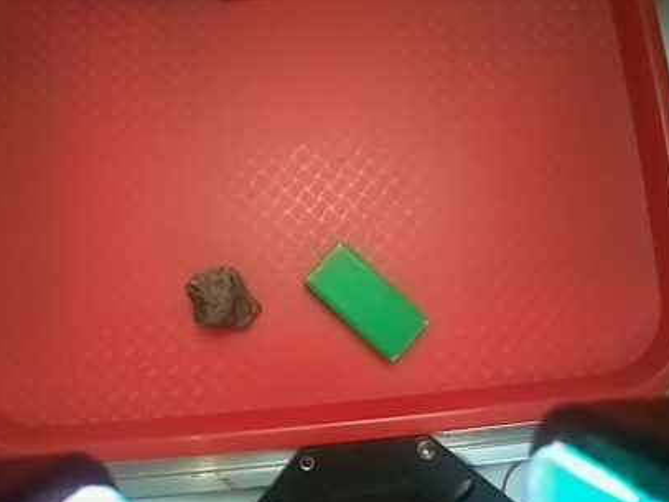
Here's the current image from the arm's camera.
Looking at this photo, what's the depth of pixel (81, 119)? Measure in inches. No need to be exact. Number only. 12
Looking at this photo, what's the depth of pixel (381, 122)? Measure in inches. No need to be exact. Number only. 12
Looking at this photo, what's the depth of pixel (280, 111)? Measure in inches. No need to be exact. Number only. 12
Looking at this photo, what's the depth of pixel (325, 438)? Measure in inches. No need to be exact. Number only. 11
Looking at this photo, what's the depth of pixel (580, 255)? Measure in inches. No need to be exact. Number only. 12
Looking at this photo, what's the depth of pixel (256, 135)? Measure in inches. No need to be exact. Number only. 12
